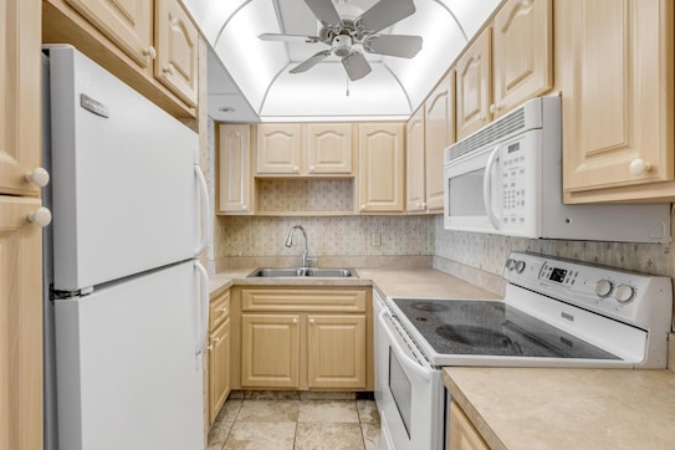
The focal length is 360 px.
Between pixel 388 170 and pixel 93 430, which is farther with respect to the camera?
pixel 388 170

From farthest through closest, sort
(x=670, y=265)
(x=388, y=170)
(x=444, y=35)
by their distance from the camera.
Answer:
(x=388, y=170)
(x=444, y=35)
(x=670, y=265)

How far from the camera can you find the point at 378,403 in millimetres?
2281

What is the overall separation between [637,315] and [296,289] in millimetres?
1962

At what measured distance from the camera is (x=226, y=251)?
3.25 m

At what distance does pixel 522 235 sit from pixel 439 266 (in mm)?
2012

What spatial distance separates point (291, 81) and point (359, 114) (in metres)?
0.63

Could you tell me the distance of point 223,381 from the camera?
7.84 feet

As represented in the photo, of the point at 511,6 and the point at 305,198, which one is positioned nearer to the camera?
the point at 511,6

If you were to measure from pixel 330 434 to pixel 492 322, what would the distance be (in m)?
1.34

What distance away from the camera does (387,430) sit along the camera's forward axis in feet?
5.76

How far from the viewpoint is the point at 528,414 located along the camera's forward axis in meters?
0.82

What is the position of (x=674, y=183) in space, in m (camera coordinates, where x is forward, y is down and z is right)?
(0.77, -0.08, 0.68)

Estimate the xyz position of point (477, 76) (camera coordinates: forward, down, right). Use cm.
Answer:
(168, -68, 64)

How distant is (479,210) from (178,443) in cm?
145

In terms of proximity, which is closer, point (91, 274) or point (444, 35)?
point (91, 274)

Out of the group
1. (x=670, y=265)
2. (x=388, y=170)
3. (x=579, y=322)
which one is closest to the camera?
(x=670, y=265)

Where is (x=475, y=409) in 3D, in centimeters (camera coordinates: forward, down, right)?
(85, 42, 31)

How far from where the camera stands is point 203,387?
1624 millimetres

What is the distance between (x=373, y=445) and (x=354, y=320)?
795mm

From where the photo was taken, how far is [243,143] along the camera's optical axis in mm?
3003

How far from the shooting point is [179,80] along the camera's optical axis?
1408 mm

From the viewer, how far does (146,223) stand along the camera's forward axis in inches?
38.8
